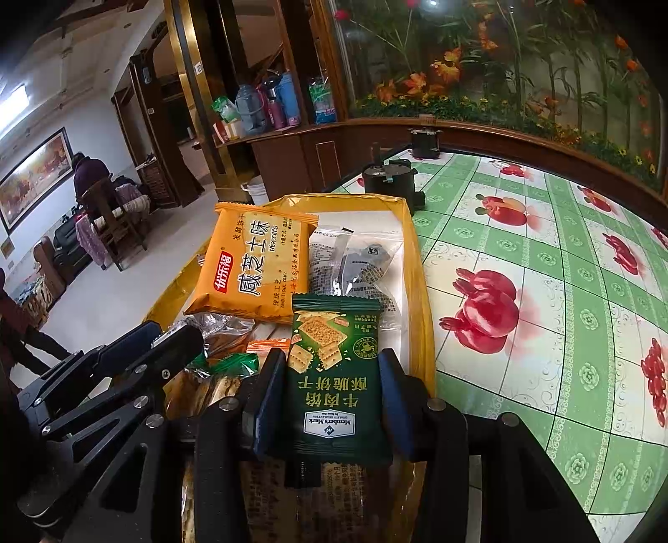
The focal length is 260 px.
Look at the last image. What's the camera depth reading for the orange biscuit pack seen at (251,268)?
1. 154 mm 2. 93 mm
1. 154 mm
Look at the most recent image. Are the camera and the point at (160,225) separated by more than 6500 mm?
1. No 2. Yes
1. No
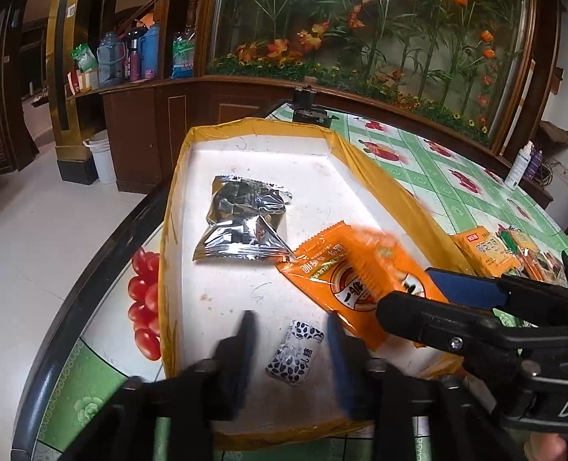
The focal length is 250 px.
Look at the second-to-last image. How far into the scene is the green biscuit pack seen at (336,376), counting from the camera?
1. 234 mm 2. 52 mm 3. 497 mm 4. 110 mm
4. 110 mm
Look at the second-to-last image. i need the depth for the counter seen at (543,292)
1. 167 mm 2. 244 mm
1. 167 mm
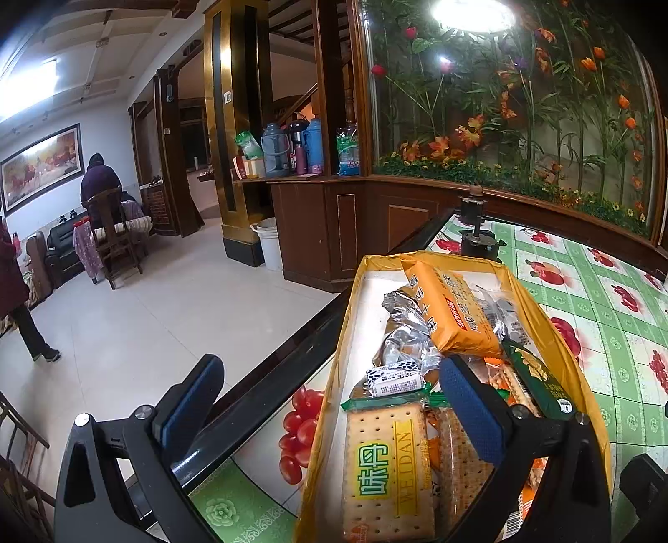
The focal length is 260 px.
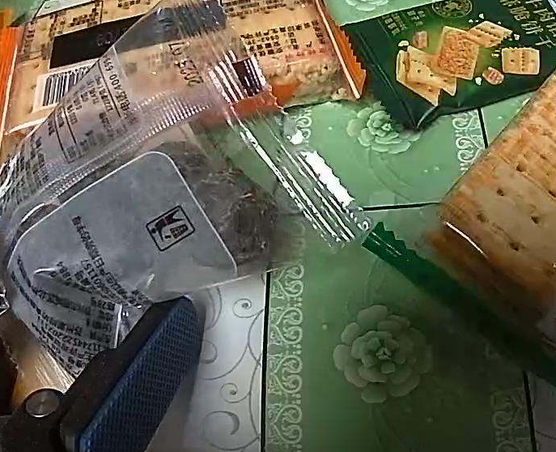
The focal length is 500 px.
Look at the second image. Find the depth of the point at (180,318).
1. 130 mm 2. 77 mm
1. 130 mm
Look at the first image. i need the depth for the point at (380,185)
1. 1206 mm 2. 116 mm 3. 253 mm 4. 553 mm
3. 253 mm
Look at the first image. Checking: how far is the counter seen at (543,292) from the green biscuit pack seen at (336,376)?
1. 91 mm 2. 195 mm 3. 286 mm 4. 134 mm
2. 195 mm
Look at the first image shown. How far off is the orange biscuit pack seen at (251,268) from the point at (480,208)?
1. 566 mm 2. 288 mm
2. 288 mm
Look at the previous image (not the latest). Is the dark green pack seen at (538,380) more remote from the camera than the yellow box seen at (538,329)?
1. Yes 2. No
2. No
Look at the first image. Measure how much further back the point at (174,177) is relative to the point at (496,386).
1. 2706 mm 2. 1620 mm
1. 2706 mm
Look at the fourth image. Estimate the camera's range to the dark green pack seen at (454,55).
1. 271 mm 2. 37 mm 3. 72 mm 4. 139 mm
4. 139 mm
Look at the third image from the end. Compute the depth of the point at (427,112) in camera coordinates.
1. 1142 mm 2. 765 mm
1. 1142 mm
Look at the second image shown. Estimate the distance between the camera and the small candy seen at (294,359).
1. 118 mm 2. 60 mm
1. 118 mm
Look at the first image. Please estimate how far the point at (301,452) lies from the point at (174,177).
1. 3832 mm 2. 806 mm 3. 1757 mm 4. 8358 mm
1. 3832 mm
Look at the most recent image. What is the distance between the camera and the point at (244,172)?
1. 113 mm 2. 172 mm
1. 113 mm
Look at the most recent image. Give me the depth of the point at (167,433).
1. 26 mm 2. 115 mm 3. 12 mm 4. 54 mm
2. 115 mm
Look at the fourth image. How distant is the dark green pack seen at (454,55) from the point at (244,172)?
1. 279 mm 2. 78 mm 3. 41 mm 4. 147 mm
2. 78 mm
